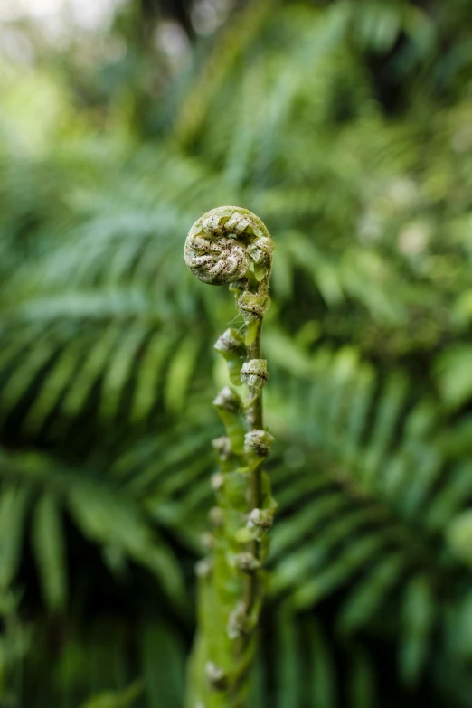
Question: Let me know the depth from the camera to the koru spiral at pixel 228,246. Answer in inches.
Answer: Roughly 9.8 inches.

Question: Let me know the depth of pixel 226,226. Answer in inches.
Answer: Roughly 9.8 inches.

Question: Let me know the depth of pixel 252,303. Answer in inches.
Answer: Roughly 9.8 inches.

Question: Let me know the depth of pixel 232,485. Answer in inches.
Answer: Roughly 12.0 inches.

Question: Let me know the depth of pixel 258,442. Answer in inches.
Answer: Roughly 10.5 inches.

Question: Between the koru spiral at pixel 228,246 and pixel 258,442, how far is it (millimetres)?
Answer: Roughly 61 millimetres in a straight line.

